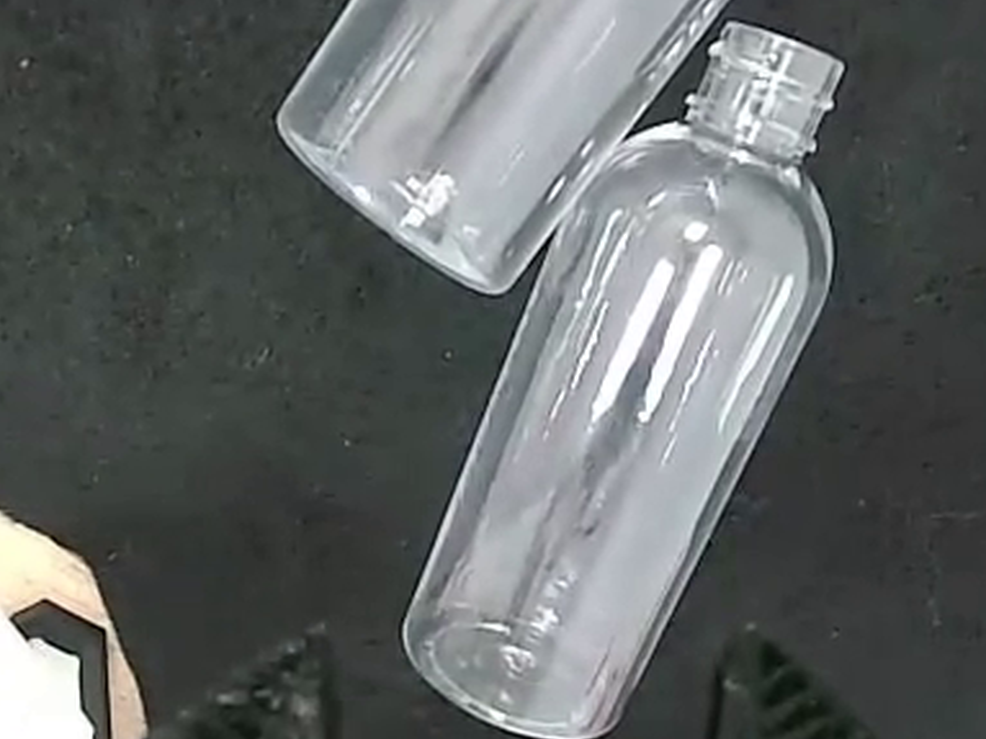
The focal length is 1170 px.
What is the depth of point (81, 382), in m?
0.202
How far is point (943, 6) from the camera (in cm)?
18.5
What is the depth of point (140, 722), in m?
0.231
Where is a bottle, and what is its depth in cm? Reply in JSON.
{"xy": [686, 279], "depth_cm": 16.8}
